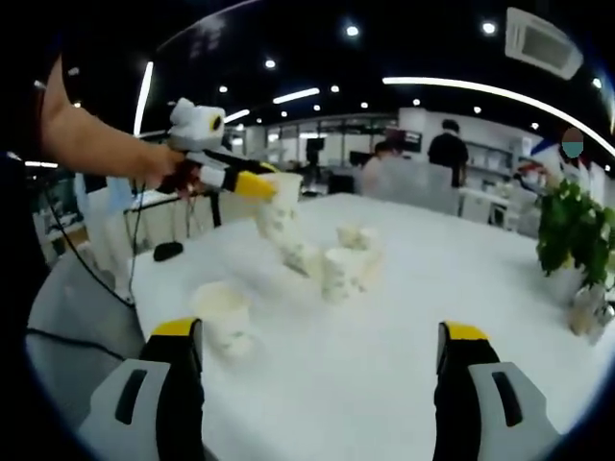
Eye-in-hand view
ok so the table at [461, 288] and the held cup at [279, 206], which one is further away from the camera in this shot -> table
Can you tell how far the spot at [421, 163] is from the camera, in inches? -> 39.8
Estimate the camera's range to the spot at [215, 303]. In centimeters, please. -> 22.5
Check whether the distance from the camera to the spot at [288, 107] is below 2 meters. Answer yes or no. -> No
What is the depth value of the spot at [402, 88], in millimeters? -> 3490
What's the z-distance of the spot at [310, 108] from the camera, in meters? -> 4.926
